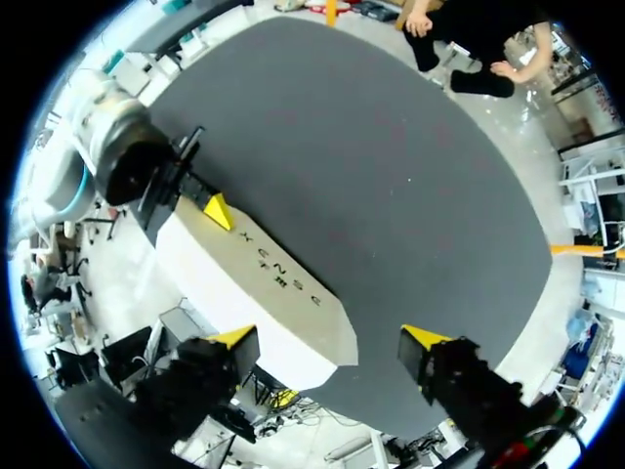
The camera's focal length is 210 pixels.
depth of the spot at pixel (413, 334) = 0.089 meters
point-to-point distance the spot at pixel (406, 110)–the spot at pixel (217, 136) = 0.376 meters
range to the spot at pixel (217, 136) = 0.310 meters
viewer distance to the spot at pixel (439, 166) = 0.318 meters
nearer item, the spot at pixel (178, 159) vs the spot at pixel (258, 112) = The spot at pixel (178, 159)
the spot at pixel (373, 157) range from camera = 0.316 meters
